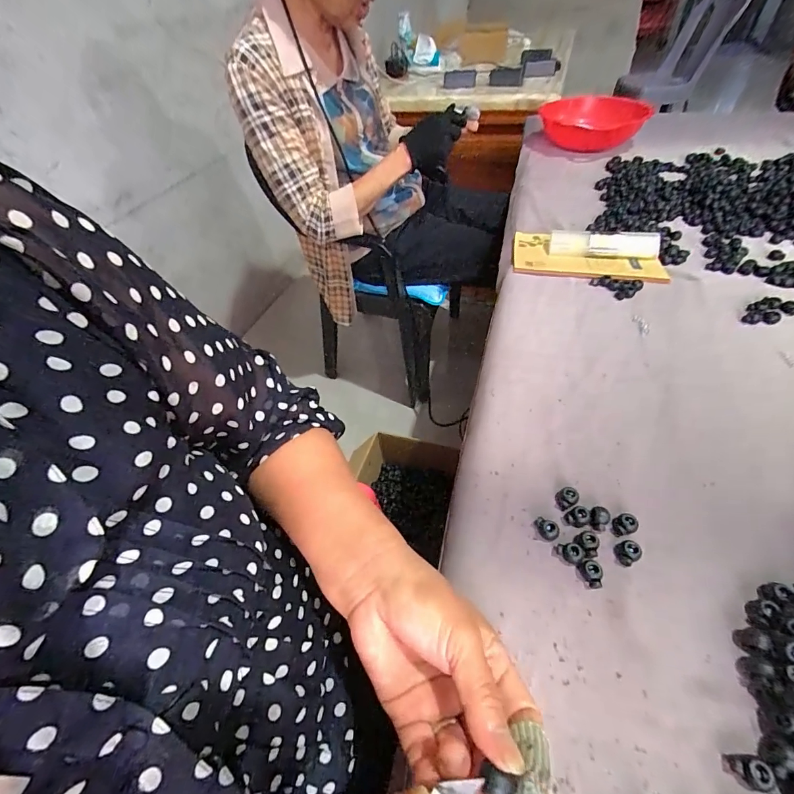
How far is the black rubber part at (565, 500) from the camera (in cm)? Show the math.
Edge pixels: (556, 505), (577, 491)
Actual size ≈ 2.2 cm
Size in pixels = sqrt((577 - 556)^2 + (505 - 491)^2) = 25 px
Focal length ≈ 390 px
Depth = focal length * actual size / size in pixels = 390 * 2.2 / 25 = 34.3 cm
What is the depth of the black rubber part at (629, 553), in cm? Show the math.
Edge pixels: (613, 553), (642, 553)
Actual size ≈ 2.2 cm
Size in pixels = 642 - 613 = 29 px
Depth = focal length * actual size / size in pixels = 390 * 2.2 / 29 = 29.6 cm
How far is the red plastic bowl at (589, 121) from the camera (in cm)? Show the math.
Edge pixels: (538, 112), (654, 112)
Actual size ≈ 29.2 cm
Size in pixels = 654 - 538 = 116 px
Depth = focal length * actual size / size in pixels = 390 * 29.2 / 116 = 98.2 cm
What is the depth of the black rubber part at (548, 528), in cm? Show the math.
Edge pixels: (535, 529), (560, 529)
Actual size ≈ 2.0 cm
Size in pixels = 560 - 535 = 25 px
Depth = focal length * actual size / size in pixels = 390 * 2.0 / 25 = 31.2 cm
